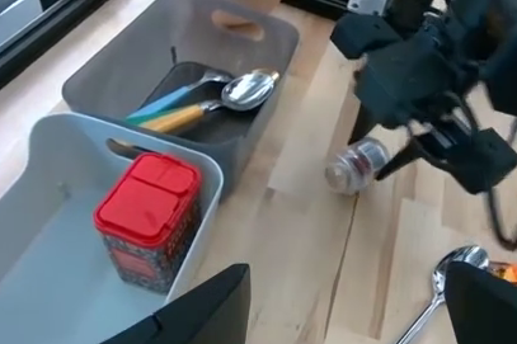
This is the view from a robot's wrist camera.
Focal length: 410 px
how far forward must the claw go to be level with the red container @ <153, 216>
Roughly 139mm ahead of the tips.

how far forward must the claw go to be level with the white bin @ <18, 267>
Roughly 167mm ahead of the tips.

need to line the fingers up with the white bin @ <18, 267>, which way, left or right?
The answer is left.

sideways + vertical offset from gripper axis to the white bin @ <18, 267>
Move the gripper 225mm left and 87mm down.

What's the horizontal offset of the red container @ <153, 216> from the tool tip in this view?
Should be 109mm left.

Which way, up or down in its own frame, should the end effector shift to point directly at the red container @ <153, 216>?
You'd move down.

